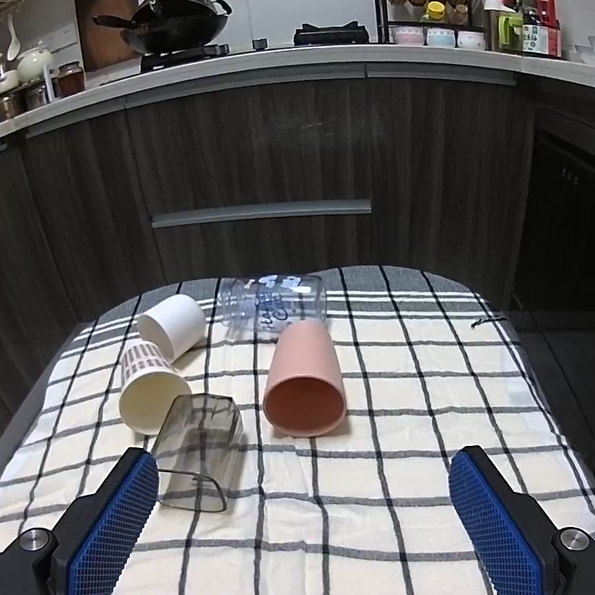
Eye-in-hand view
To switch this shot from landscape to portrait, suppose you rotate it a quarter turn to the right, clockwise. Would the white cup near 172,323 then sit above or below the pink cup near 302,400?
Answer: above
Answer false or true: the pink cup near 302,400 is to the right of the white cup near 172,323.
Answer: true
